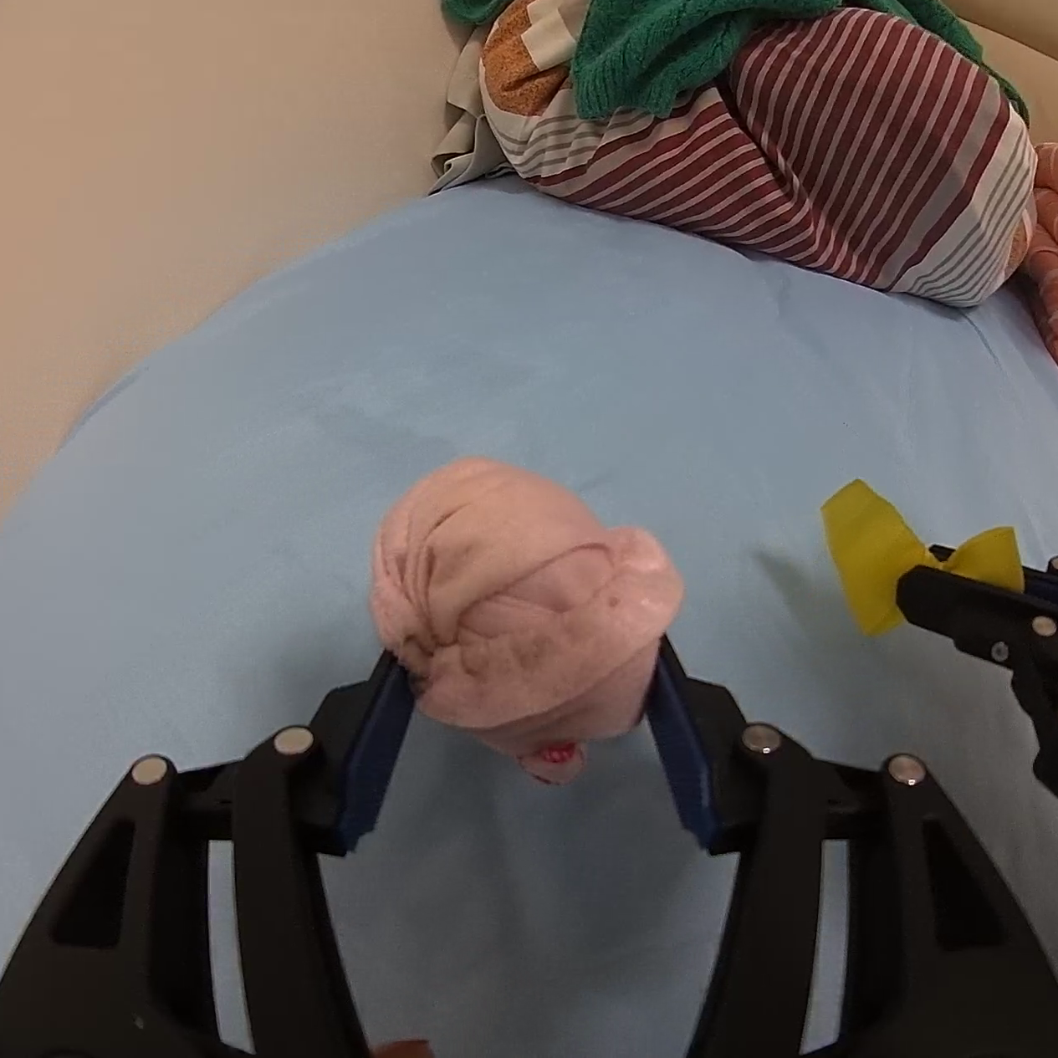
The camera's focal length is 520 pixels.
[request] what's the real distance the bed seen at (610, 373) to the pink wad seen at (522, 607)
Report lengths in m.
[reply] 0.165 m
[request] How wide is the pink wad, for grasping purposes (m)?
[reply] 0.067 m
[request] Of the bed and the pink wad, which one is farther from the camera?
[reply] the bed
